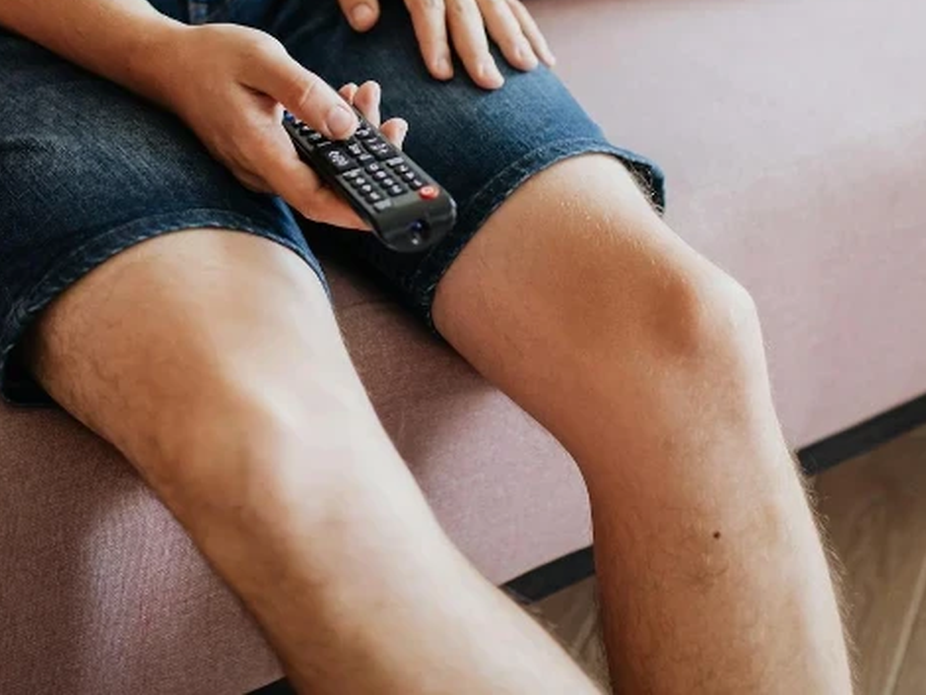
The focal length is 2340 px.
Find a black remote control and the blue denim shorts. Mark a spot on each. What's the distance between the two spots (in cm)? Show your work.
Black remote control: at (379, 186), depth ≈ 116.8 cm
Blue denim shorts: at (127, 160), depth ≈ 123.7 cm
Gap in the image plane ≈ 13.3 cm
Depth gap = 123.7 - 116.8 = 6.9 cm
Distance = √(gap in the image plane² + depth gap²) = √(13.3² + 6.9²) = 15.0 cm
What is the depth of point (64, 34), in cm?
132.4
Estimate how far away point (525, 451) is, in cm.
136.1
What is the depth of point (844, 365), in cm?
151.4
